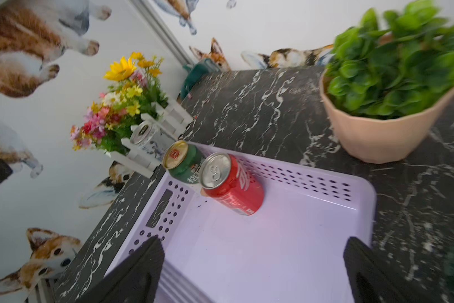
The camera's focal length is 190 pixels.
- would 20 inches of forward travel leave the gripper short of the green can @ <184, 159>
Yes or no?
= No.
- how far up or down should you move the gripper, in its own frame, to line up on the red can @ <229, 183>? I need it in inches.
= 3.1 down
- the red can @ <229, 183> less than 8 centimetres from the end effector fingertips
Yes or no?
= No.
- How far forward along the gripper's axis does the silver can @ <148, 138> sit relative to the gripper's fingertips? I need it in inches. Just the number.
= 10.5
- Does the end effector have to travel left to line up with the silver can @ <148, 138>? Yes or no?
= Yes.
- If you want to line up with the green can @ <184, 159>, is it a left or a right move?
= left
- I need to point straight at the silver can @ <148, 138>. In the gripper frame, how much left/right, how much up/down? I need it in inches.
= 8.2 left / 3.0 down
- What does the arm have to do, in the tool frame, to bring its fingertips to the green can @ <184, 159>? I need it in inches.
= 4.7 left / 3.3 down / 8.2 forward
